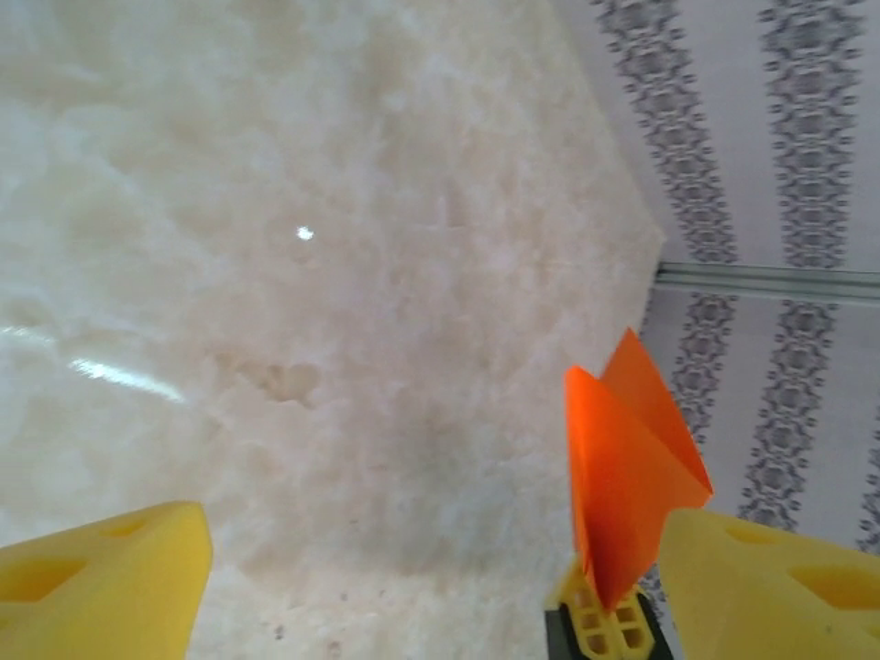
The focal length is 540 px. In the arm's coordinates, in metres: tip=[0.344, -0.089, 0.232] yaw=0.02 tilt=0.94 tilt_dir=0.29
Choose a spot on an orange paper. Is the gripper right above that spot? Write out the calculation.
Orange paper: at (634, 457)
Going straight down, the gripper lands at: (12, 341)
Offset right in the image ≈ 0.145 m
Offset up in the image ≈ -0.045 m
Image right, in the arm's axes = (cos(yaw), sin(yaw)) = (cos(0.02), sin(0.02)) = (1.000, 0.020)
Image up, in the arm's axes = (-sin(yaw), cos(yaw)) = (-0.020, 1.000)
Move = offset right × image right + offset up × image up = 0.145 × (1.000, 0.020) + (-0.045) × (-0.020, 1.000) = (0.146, -0.042) m
Goal = tip + move = (0.344, -0.089) + (0.146, -0.042) = (0.490, -0.131) m
Distance to move = √(0.146² + (-0.042)²) = 0.152 m
Lined up (within 0.02 m)? 0.152 ≥ 0.02, so no
